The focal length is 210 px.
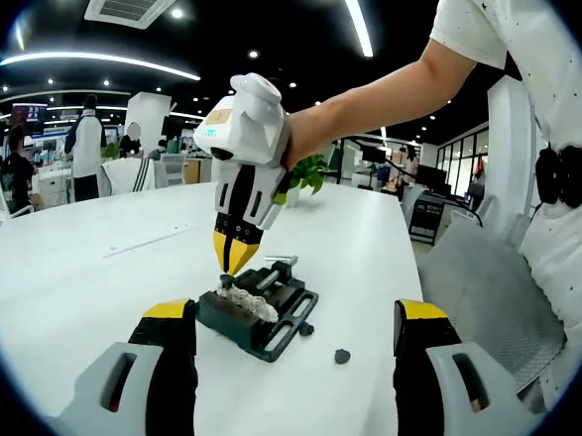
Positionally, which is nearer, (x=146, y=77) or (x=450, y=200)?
(x=450, y=200)

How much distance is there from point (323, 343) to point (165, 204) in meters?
0.749

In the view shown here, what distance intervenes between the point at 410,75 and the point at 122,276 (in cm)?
53.6

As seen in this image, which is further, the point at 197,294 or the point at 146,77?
the point at 146,77

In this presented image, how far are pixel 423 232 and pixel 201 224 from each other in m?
2.843

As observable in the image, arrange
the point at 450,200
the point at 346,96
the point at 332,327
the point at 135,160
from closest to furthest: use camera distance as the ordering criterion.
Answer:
1. the point at 346,96
2. the point at 332,327
3. the point at 135,160
4. the point at 450,200

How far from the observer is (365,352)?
0.213 m

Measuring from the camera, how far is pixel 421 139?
4921mm

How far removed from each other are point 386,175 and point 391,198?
3022 millimetres

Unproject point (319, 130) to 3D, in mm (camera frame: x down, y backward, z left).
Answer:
(-94, -210, -31)

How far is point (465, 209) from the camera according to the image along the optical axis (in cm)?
188.8

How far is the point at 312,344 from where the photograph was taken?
0.743 feet

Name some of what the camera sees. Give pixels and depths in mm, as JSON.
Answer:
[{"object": "loose black stopper", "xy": [342, 357], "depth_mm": 198}, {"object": "vise", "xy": [259, 315], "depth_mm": 219}, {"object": "small dark stopper", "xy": [226, 278], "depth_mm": 234}]

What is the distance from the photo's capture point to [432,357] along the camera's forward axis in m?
0.050

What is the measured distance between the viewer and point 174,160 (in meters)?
2.835

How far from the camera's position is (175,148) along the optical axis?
3.573 meters

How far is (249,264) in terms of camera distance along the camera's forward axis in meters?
0.402

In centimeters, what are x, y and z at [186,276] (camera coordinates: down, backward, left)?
(10.3, -32.2, 18.0)
